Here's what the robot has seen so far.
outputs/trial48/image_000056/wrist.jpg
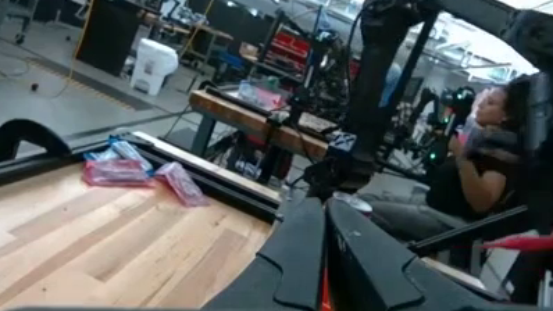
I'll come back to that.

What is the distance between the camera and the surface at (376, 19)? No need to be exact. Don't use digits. twenty-eight inches
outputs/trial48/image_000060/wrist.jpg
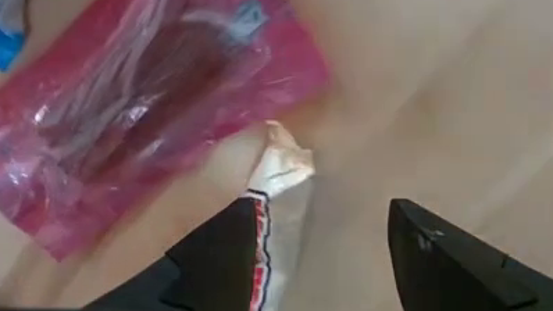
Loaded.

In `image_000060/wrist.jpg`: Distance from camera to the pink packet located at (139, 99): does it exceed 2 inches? yes
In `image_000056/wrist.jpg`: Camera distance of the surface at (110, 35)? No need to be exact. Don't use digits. two hundred fifteen inches
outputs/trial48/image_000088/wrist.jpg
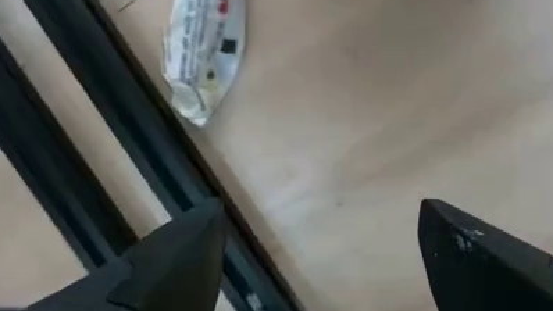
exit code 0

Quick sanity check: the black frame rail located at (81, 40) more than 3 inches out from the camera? yes
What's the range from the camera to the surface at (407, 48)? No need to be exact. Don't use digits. seven inches
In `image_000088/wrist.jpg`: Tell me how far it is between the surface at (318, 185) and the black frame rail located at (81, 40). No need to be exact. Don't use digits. five inches
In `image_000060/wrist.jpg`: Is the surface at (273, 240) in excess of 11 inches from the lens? no
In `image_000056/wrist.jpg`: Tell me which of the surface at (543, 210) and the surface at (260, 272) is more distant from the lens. the surface at (543, 210)
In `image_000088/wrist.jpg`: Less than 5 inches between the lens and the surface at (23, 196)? no
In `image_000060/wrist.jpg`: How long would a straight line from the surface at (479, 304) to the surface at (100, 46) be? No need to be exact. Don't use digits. four inches
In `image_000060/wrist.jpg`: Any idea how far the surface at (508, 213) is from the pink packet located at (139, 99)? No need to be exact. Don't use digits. four inches
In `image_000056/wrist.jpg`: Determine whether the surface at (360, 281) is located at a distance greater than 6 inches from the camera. no
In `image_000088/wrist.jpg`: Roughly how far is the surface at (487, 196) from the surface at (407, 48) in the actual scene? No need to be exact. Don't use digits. three inches
